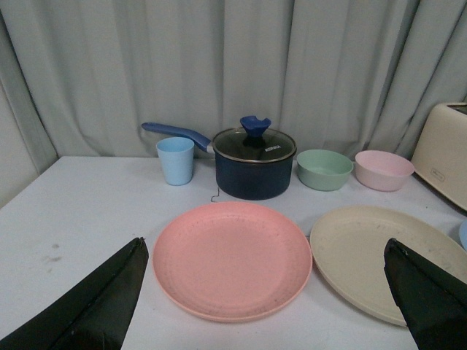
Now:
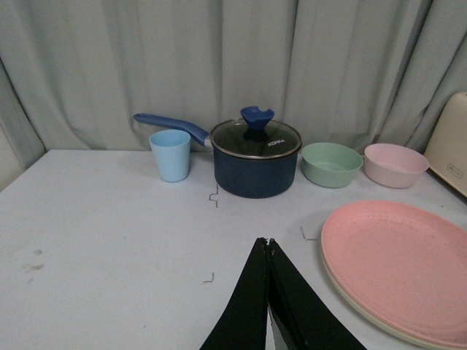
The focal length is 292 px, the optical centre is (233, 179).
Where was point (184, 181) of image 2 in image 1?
[188, 184]
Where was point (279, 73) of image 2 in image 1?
[275, 85]
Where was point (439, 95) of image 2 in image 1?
[422, 106]
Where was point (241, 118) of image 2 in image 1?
[241, 127]
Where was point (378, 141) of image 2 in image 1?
[368, 148]
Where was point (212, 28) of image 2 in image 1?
[214, 46]
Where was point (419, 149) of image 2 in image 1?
[406, 155]
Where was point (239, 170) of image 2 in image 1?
[239, 173]
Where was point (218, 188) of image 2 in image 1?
[219, 191]
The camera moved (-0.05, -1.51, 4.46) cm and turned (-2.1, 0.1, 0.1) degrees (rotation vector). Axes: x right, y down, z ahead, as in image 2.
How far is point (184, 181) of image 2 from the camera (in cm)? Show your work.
In image 1: (188, 184)
Lens distortion: small
With the camera's turn undone = (188, 184) rotated by (2.1, -0.1, -0.1) degrees = (187, 173)
Disparity in y = 173 - 181 = -8 px, too small to triangulate
Depth by eye ~ 57.4 cm
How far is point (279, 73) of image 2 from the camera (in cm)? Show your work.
In image 1: (275, 85)
Lens distortion: small
With the camera's turn undone = (275, 85) rotated by (2.1, -0.1, -0.1) degrees = (275, 73)
Disparity in x = 275 - 279 = -4 px, too small to triangulate
Depth by eye ~ 53.7 cm
